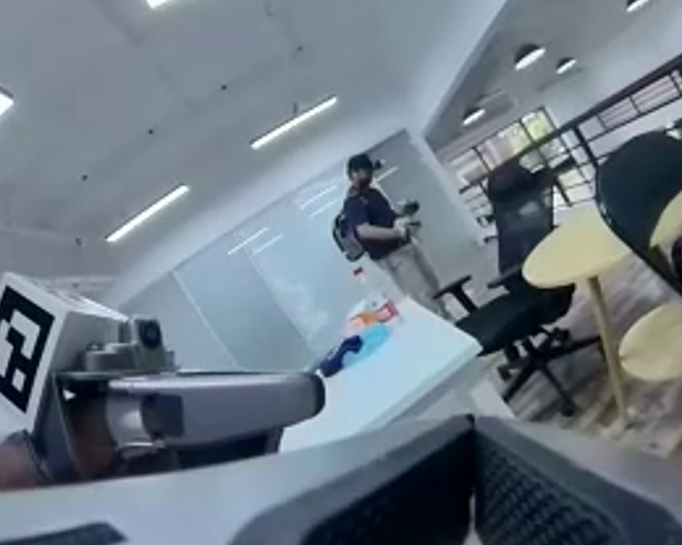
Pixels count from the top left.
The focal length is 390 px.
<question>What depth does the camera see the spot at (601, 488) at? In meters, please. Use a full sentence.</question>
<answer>Relative to the camera, the spot at (601, 488) sits at a depth of 0.067 m.</answer>
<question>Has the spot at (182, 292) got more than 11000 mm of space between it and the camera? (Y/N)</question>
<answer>N</answer>
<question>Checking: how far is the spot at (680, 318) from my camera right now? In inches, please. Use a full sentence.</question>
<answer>The spot at (680, 318) sits 37.3 in from the camera.</answer>
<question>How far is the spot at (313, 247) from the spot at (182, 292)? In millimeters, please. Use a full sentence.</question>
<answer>The distance separating the spot at (313, 247) and the spot at (182, 292) is roughly 2027 mm.</answer>
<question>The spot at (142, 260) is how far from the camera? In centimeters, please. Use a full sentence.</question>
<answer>From the viewpoint of this photo, the spot at (142, 260) is 597.4 cm away.</answer>
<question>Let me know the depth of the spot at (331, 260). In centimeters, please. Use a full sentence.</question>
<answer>The spot at (331, 260) lies at roughly 587.7 cm from the camera.</answer>
